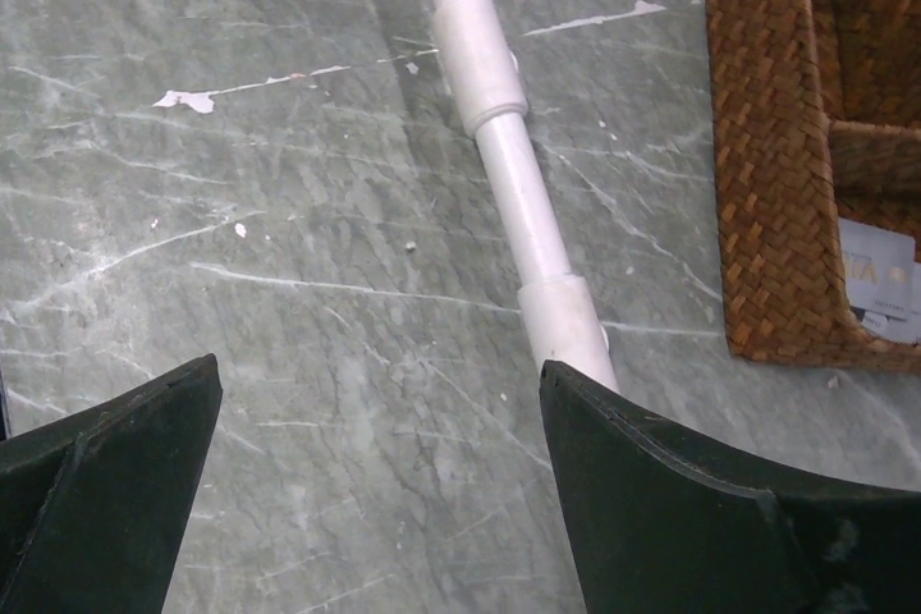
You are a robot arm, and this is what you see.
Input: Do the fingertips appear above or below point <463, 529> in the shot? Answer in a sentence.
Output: In the shot, the fingertips are above point <463, 529>.
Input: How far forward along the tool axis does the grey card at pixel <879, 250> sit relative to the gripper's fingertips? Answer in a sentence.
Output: To be level with the grey card at pixel <879, 250>, the gripper must still advance 6.5 inches.
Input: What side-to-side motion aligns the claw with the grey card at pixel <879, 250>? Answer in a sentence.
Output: The side offset from the fingertips to the grey card at pixel <879, 250> works out to 12.0 inches to the right.
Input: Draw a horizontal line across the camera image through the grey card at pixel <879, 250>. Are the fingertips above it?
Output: No.
